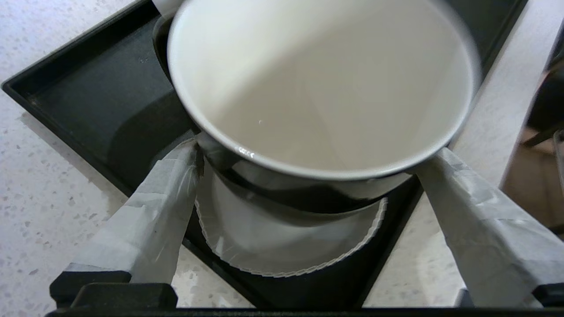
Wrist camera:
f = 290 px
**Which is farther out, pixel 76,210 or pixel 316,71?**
pixel 76,210

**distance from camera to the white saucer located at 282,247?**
15.0 cm

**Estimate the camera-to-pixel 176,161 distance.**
11.6 cm

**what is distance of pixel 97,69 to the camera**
21.1 cm

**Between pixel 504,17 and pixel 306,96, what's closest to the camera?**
pixel 306,96

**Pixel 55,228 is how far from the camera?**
16.4 cm

